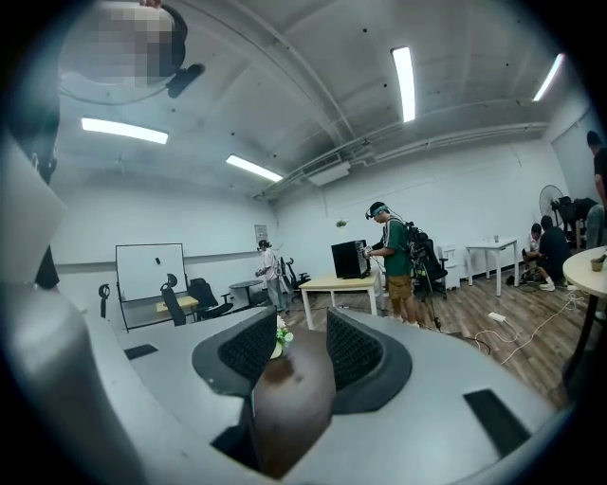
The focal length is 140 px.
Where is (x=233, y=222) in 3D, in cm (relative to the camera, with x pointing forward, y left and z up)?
(353.0, 180.1, 45.3)

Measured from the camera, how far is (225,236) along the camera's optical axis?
10.739 ft

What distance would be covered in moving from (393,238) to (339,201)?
8.000ft

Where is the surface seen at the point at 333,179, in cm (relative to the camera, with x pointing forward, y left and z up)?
(339.8, -77.1, 150.4)

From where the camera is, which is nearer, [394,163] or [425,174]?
[425,174]

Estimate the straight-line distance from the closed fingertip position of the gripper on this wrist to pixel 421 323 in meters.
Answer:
2.30

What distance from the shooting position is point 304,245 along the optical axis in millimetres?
4158

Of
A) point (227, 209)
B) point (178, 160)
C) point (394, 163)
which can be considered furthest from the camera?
point (227, 209)

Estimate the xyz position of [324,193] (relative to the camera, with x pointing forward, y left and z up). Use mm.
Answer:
(3781, -605, 1248)

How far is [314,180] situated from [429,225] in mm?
2755

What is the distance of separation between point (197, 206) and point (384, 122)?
458.1 centimetres

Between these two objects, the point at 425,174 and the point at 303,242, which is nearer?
the point at 425,174

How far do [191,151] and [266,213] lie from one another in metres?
2.74

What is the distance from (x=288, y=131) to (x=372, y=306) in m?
3.23

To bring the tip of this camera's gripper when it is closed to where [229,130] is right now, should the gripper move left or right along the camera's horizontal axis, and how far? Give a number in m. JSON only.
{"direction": "left", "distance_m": 1.302}

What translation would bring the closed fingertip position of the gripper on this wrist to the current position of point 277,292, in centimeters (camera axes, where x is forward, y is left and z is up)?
(288.2, 54.1, -110.0)

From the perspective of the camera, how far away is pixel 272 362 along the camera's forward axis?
1.633 feet

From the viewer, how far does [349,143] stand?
2237mm

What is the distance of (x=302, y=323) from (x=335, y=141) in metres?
3.75

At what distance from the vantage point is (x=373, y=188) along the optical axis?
303.0cm

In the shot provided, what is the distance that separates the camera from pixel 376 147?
276.8 centimetres

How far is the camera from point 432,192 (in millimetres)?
2271

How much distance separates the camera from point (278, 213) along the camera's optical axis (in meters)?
4.77

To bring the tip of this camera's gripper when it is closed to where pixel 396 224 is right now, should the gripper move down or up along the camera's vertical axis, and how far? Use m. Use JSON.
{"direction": "up", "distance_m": 0.215}

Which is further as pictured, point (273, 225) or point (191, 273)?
point (273, 225)

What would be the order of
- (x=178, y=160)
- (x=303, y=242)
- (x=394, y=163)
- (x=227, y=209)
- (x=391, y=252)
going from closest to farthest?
(x=391, y=252), (x=178, y=160), (x=394, y=163), (x=227, y=209), (x=303, y=242)

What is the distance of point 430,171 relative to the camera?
7.426 ft
